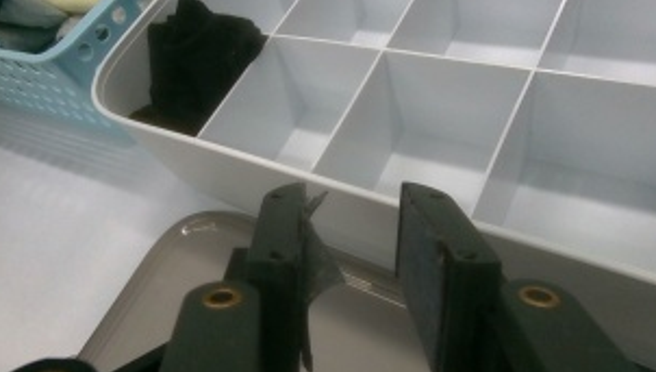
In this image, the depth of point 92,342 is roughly 22 centimeters.
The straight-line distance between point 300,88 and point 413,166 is 7 centimeters.
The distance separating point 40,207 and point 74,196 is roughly 3 centimeters.
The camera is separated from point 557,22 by 18 centimeters.
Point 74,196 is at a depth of 29 centimeters.
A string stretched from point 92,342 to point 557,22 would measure 25 centimeters.
